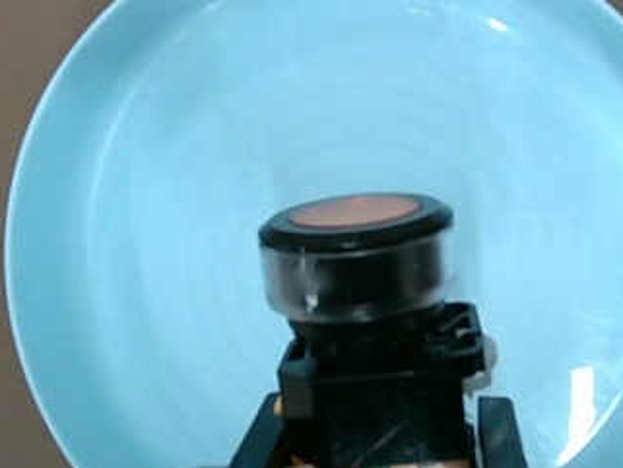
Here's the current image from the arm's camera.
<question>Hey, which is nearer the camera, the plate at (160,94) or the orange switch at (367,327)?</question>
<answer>orange switch</answer>
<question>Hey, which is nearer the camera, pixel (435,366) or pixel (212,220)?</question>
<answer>pixel (435,366)</answer>
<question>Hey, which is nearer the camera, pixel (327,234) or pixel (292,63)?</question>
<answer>pixel (327,234)</answer>
